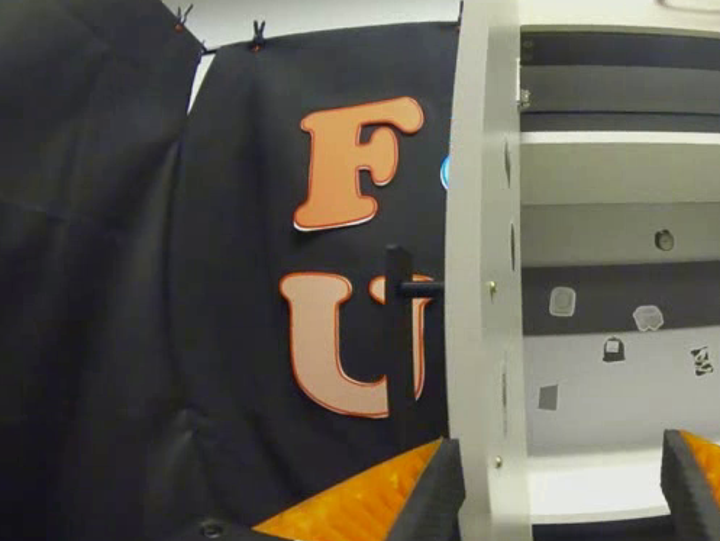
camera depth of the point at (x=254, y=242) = 81 cm.
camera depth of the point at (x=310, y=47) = 82 cm.
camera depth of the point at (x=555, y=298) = 41 cm.
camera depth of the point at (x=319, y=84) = 80 cm.
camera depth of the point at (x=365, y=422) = 70 cm.
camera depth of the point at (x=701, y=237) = 35 cm.
